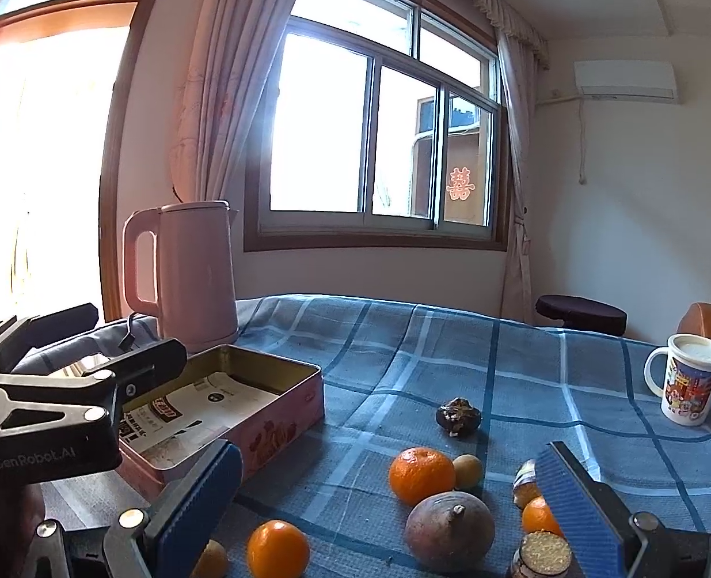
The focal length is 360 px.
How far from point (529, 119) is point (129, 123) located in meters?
2.444

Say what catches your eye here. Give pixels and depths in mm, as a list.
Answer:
- dull purple-brown round fruit [450, 531]: 143 mm
- dimpled orange mandarin [421, 473]: 207 mm
- smooth glossy orange [278, 552]: 143 mm
- small yellow fruit [209, 562]: 137 mm
- squat lidded jar [538, 564]: 123 mm
- white printed mug [688, 384]: 265 mm

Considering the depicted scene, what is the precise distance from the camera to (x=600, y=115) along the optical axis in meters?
1.895

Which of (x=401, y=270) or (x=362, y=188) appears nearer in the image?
(x=362, y=188)

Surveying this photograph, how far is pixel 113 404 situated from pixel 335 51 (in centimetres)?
181.5

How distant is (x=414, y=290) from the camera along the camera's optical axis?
1.876 meters

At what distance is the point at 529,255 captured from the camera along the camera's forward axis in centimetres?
245.2

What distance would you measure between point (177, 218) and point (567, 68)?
292.4 cm

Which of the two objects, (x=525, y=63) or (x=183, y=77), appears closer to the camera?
(x=183, y=77)

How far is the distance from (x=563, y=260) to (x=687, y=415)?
234.4 centimetres

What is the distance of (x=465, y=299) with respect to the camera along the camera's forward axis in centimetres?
216.1

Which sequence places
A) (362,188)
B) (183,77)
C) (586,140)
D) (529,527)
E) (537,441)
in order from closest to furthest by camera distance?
(529,527)
(537,441)
(183,77)
(362,188)
(586,140)

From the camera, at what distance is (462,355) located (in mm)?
461

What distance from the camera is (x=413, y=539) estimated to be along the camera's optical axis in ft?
0.506

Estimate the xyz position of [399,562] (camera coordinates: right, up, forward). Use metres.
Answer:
(0.023, -0.159, 0.161)

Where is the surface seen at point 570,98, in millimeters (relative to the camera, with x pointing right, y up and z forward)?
(1560, 1530, 2045)

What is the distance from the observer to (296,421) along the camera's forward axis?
0.977ft

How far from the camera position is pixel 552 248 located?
2.355 m
